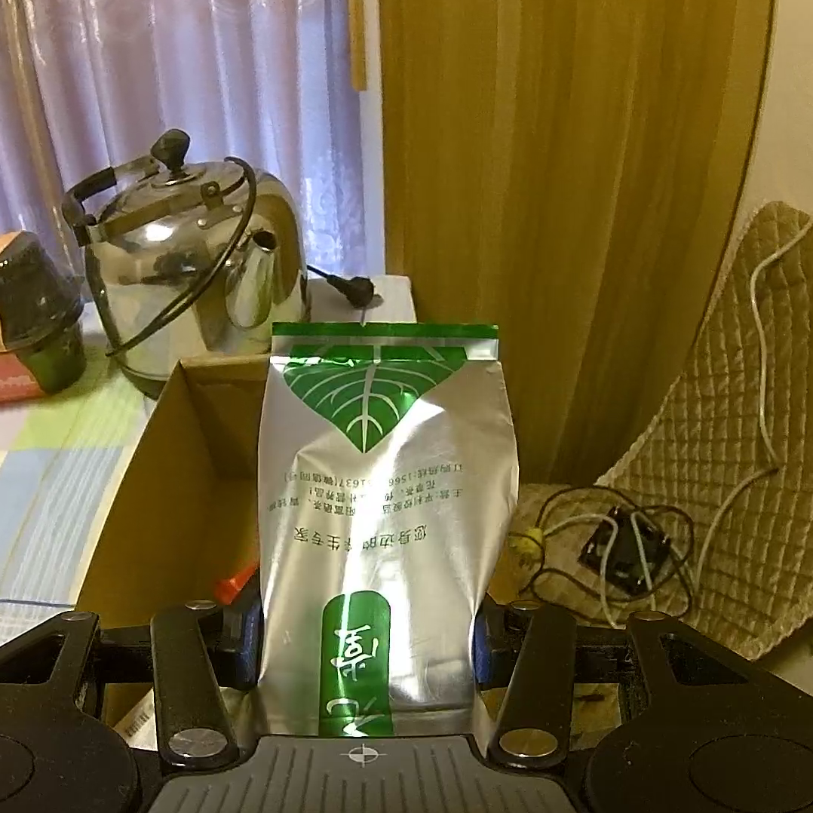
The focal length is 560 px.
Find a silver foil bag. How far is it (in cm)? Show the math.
Pixel: (386, 435)
Endpoints: (259, 528), (506, 531)
Size in pixels = √((506 − 259)² + (531 − 528)²) = 247 px
Actual size ≈ 5.5 cm
Distance from the camera = focal length × actual size / size in pixels = 560 × 5.5 / 247 = 12.5 cm
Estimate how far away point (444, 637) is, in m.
0.107
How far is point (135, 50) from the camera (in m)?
1.111
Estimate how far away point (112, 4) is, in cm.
99.2
